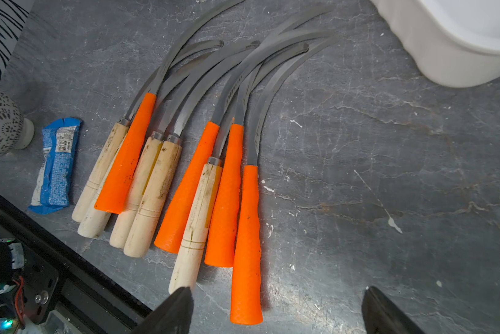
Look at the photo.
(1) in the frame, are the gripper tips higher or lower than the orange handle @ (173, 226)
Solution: lower
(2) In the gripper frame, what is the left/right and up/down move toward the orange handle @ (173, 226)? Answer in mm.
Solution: left by 119 mm, down by 55 mm
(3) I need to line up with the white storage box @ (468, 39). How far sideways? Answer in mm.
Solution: right by 116 mm
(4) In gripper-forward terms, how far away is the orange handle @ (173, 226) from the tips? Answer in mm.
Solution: about 119 mm
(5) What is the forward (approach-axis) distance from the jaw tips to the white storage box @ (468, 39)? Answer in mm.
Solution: about 88 mm
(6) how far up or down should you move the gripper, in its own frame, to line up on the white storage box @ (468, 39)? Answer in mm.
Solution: up by 104 mm
